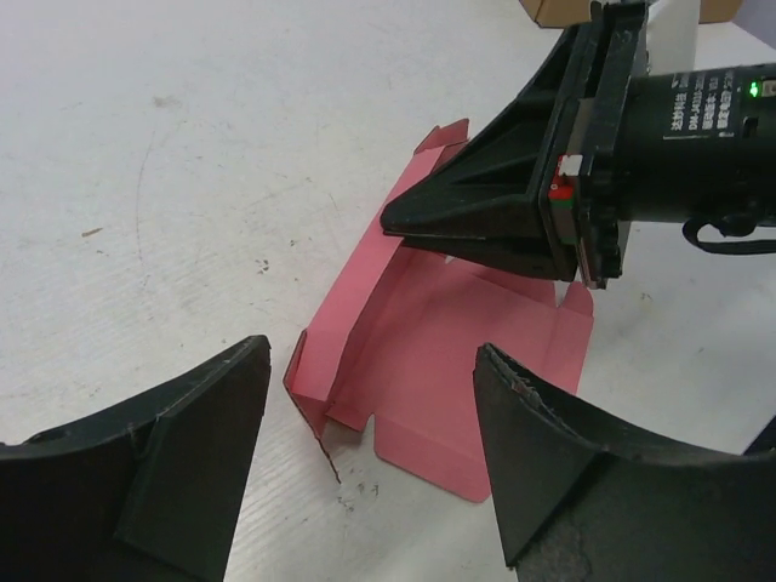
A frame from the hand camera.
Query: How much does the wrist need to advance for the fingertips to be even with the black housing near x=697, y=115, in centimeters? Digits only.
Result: 6.7
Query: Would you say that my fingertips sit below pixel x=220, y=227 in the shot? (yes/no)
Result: Yes
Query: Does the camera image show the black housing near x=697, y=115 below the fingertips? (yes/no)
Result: No
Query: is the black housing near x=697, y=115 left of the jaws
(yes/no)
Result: No
